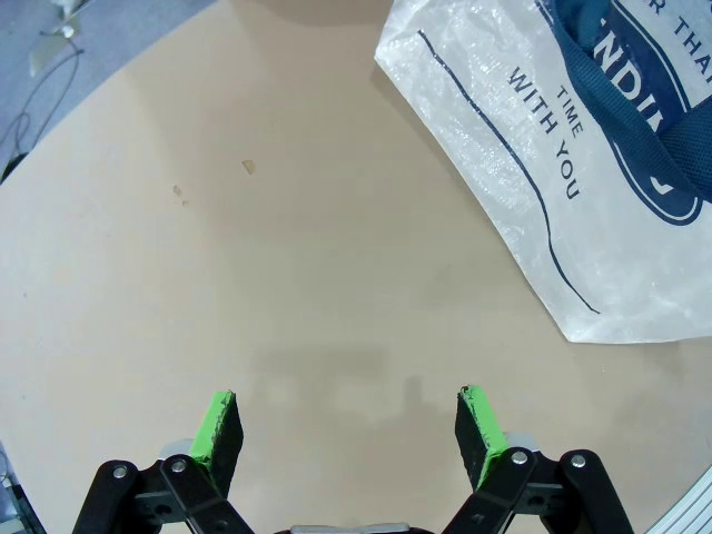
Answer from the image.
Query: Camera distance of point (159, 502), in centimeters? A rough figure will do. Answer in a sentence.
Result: Point (159, 502) appears at a camera distance of 9 centimeters.
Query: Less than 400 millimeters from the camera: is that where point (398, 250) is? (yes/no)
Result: yes
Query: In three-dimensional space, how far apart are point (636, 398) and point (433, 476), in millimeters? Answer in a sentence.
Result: The Euclidean distance from point (636, 398) to point (433, 476) measures 164 millimeters.
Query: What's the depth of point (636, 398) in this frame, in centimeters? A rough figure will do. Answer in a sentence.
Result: Looking through the camera, point (636, 398) is about 24 centimeters away.
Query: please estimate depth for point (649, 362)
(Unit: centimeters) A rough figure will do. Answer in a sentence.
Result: Seen from the camera, point (649, 362) lies at a depth of 24 centimeters.
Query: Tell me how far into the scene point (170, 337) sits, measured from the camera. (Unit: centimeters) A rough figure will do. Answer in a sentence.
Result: Point (170, 337) sits 29 centimeters from the camera.
